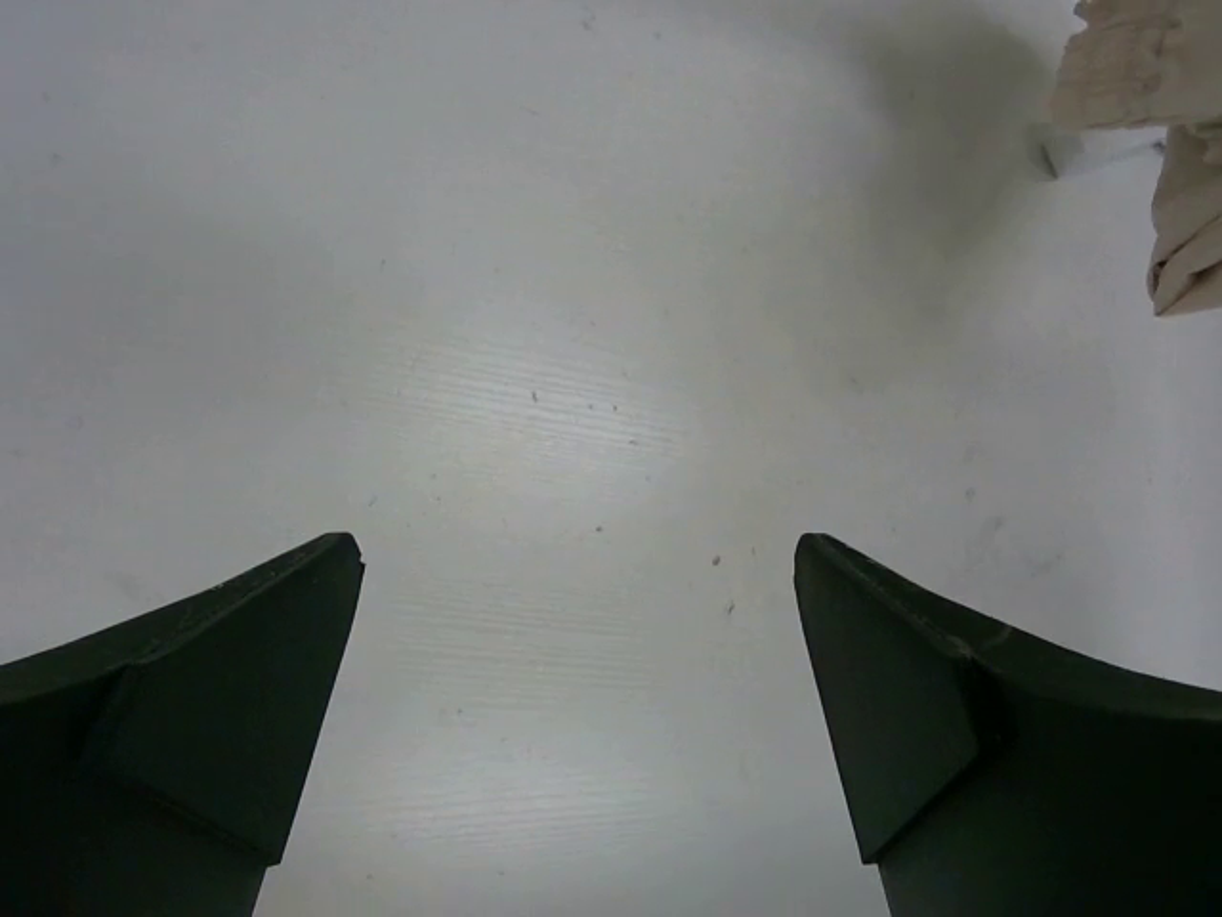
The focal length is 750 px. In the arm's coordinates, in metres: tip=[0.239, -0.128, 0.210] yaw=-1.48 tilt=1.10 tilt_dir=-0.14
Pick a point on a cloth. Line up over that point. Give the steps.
Cloth: pixel (1142, 65)
Going straight down, the gripper lands at: (414, 572)
Offset right in the picture: about 0.346 m
Offset up in the picture: about 0.266 m
Picture right, in the arm's axes = (cos(yaw), sin(yaw)) = (cos(-1.48), sin(-1.48)) = (0.091, -0.996)
Picture up, in the arm's axes = (-sin(yaw), cos(yaw)) = (0.996, 0.091)
Move = offset right * picture right + offset up * picture up = 0.346 * (0.091, -0.996) + 0.266 * (0.996, 0.091) = (0.296, -0.320) m
Goal = tip + move = (0.239, -0.128) + (0.296, -0.320) = (0.535, -0.448) m
Length of the move = sqrt(0.296^2 + (-0.320)^2) = 0.436 m
Lined up already (within 0.02 m)? 0.436 >= 0.02, so no
